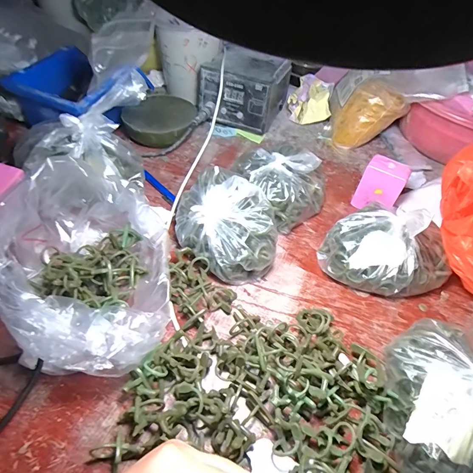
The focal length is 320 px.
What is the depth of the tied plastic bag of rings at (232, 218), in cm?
35.5
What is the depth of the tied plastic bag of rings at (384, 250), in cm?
34.2
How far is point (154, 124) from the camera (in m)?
0.493
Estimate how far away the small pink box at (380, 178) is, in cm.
41.7
